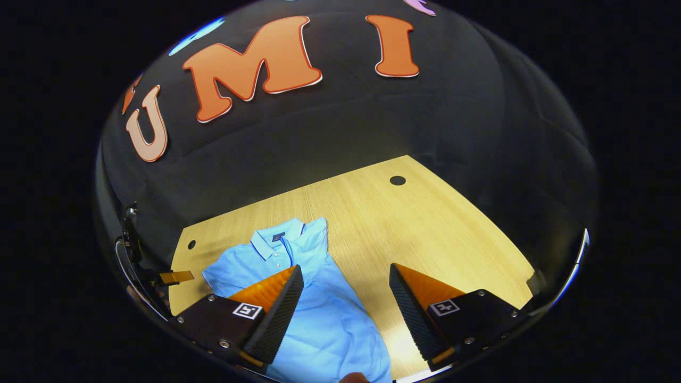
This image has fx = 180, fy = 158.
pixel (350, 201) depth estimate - 47.8 cm
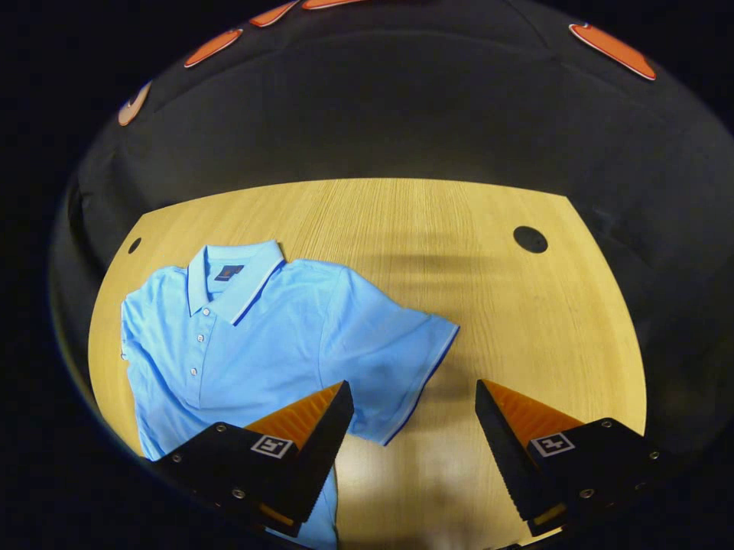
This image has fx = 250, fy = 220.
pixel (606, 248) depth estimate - 33.0 cm
